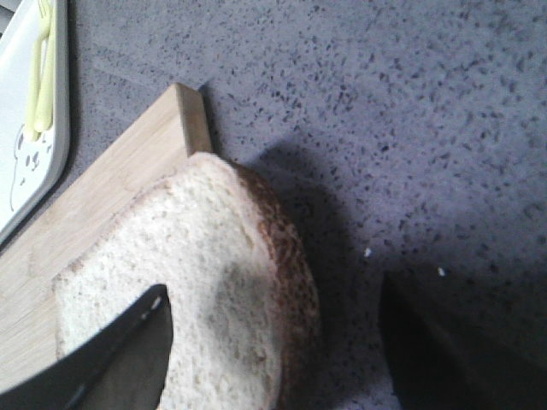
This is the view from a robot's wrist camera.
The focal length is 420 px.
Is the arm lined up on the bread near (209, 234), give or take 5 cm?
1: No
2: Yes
2: Yes
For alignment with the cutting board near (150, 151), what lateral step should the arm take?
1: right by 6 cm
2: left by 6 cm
2: left by 6 cm
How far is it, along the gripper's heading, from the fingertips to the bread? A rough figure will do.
3 cm
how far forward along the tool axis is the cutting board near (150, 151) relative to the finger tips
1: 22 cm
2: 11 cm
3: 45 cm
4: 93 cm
2: 11 cm
